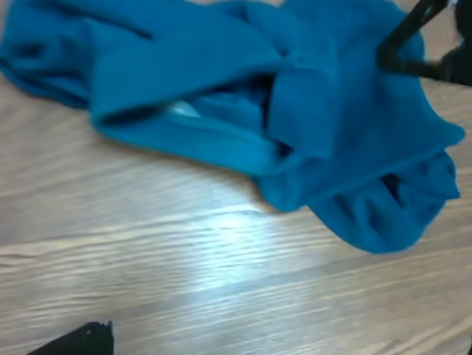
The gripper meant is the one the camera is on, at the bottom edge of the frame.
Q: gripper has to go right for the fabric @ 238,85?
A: no
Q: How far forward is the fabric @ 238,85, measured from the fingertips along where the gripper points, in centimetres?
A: 26.5
